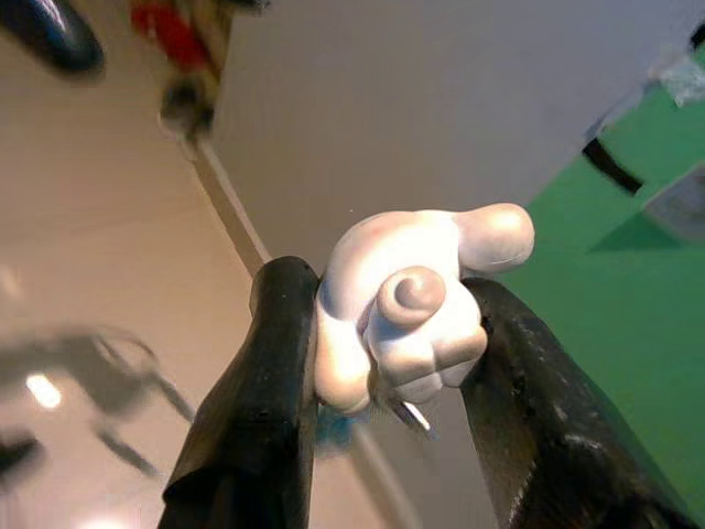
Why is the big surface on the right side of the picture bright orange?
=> It isn't orange; the big surface on the right is green.
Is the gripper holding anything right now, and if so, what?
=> Yes, it's holding a small, rounded white object with a spiral-shaped knob between its two black fingers.
Which is farther from the spot the photo was taken from, point column 85, row 444 or the point at column 402, row 310?
=> point column 85, row 444
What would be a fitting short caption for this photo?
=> Gripper holding a white figurine
Is point column 684, row 132 less than 200 mm from the camera?
=> No
